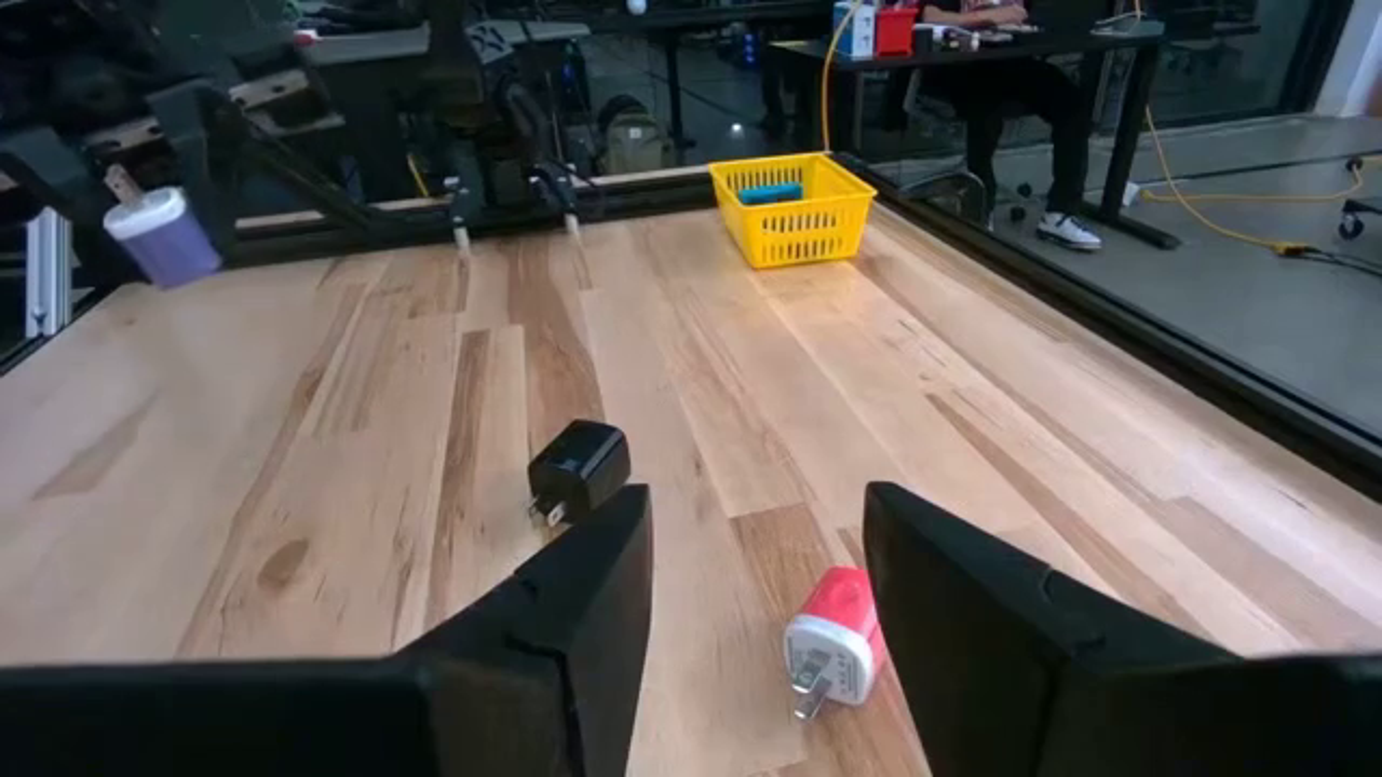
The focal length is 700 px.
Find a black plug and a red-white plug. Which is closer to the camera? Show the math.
Black plug: pixel (577, 471), depth ≈ 30.8 cm
Red-white plug: pixel (832, 639), depth ≈ 22.0 cm
Depths: 22.0 < 30.8
Closer: red-white plug
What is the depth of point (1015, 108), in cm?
322.9
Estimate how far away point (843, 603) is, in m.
0.23
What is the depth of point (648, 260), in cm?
64.5
